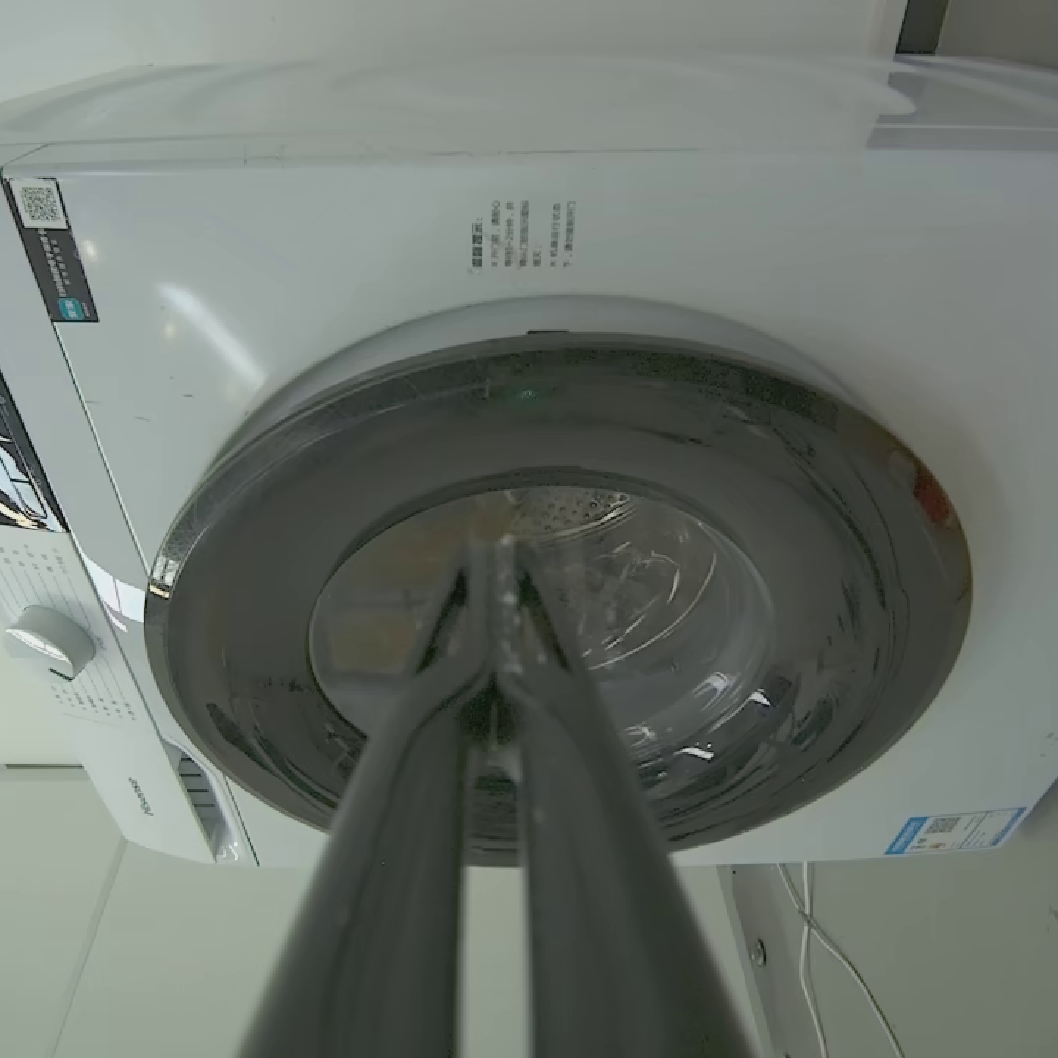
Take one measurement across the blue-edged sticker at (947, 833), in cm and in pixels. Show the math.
Physical span ~ 11.2 cm
Edge pixels: (895, 838), (1014, 827)
Span in the image = sqrt((1014 - 895)**2 + (838 - 827)**2) = 120 px
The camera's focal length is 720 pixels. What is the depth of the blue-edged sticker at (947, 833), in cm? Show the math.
Distance = focal length * physical span / span in the image = 720 * 11.2 / 120 = 67.2 cm
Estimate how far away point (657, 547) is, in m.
0.42
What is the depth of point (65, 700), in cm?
52.2
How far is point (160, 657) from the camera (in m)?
0.41
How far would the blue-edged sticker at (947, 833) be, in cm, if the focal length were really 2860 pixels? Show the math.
Distance = focal length * physical span / span in the image = 2860 * 11.2 / 120 = 266.9 cm
